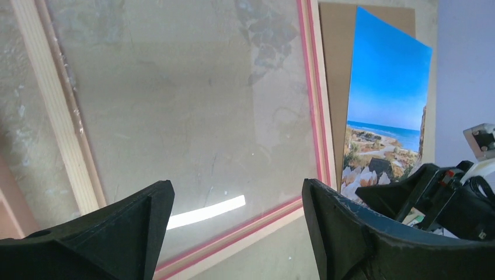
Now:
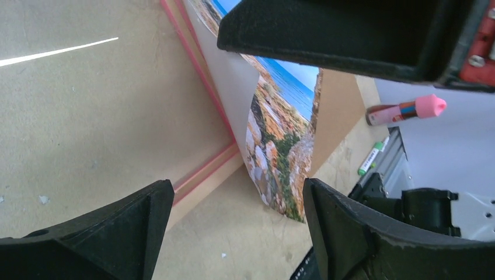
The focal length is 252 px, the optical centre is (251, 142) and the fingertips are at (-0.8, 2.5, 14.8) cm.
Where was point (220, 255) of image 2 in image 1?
[288, 257]
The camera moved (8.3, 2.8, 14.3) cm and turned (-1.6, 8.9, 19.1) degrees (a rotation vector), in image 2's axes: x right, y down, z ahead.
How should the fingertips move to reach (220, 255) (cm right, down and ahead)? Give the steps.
Match in image 1: (288, 257)
Lens distortion: small
With the camera's turn undone = (288, 257) rotated by (1.6, -8.9, -19.1) degrees = (282, 235)
Disparity in x = 282 − 220 = 62 px
Pixels from centre = 282 − 251 = 31 px
Depth = (focal length × move right − pixels from centre × move ahead) / disparity = (252 × 8.3 − 31 × 14.3) / 62 = (2091.6 − 443.3) / 62 = 1648.3 / 62 = 26.6 cm
Right of the camera = (x − centre x) × depth / focal length = (220 − 251) × 26.6 / 252 = -3.3 cm
Down from the camera = (y − centre y) × depth / focal length = (255 − 142) × 26.6 / 252 = 11.9 cm
From the fingertips = (right, down, depth) − fingertips = (-3.3, 11.9, 26.6) − (-0.8, 2.5, 14.8) = (-2.5, 9.4, 11.8) cm
Between the fingers? no
